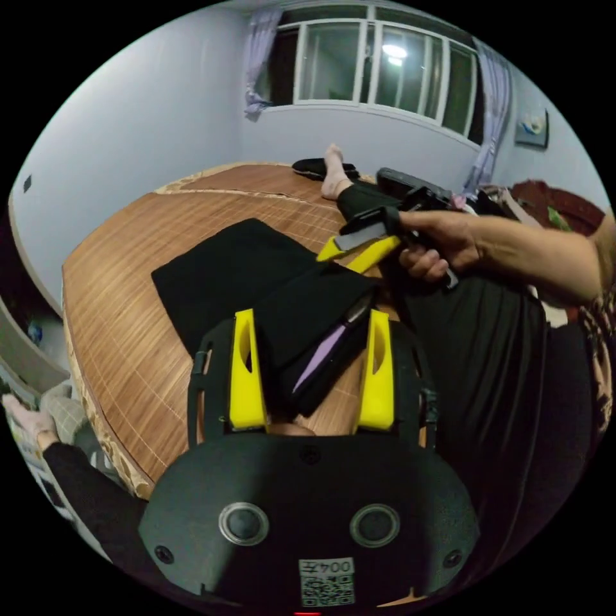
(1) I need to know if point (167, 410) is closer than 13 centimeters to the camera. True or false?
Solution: false
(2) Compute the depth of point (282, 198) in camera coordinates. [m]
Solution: 0.681 meters
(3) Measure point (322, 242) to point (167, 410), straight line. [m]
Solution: 0.524 meters
